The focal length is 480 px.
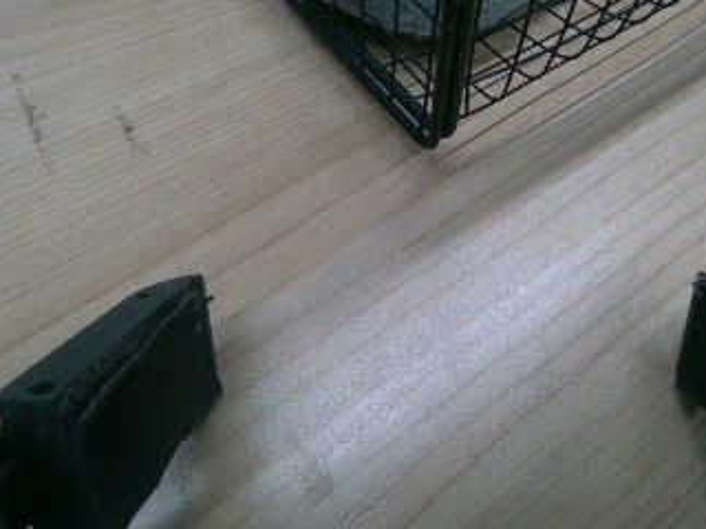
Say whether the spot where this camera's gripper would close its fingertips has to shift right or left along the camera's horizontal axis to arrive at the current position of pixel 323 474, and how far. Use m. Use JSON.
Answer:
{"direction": "left", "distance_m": 0.025}

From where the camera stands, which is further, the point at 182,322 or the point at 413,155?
the point at 413,155

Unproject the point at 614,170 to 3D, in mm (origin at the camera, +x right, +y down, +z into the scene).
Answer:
(66, -24, 115)

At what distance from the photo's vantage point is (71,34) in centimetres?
15.3

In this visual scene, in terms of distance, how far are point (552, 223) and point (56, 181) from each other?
12.4 centimetres

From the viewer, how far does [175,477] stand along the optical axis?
0.093 meters

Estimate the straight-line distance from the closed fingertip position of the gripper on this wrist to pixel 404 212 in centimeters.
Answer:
2.1

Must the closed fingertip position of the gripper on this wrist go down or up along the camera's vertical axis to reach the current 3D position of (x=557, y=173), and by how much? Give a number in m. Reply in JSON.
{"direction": "up", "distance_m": 0.031}

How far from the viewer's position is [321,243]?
113 mm

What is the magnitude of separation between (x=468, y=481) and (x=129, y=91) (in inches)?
5.26

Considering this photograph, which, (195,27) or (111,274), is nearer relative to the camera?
(111,274)

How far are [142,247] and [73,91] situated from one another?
5.9cm

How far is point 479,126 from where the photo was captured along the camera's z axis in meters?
0.125

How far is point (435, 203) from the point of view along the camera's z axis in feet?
0.377

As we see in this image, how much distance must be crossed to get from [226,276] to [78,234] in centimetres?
3.9

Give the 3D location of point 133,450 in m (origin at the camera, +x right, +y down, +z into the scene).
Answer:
(-0.029, 0.025, 0.067)

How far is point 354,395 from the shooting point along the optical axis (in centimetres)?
9.6

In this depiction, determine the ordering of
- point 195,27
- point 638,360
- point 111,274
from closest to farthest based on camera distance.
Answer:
point 638,360, point 111,274, point 195,27

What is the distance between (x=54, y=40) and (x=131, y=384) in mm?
134

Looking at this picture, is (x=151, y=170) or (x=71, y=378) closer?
(x=71, y=378)

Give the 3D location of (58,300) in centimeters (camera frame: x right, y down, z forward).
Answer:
(-6.5, 0.8, 11.2)

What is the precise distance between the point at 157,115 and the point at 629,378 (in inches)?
5.25

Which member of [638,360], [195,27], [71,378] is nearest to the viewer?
[71,378]

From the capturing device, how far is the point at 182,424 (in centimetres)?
7.8

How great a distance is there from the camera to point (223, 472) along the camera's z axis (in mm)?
92

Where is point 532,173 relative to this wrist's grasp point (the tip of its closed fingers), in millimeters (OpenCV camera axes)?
(25, -31, 4)

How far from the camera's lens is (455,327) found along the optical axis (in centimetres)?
10.1
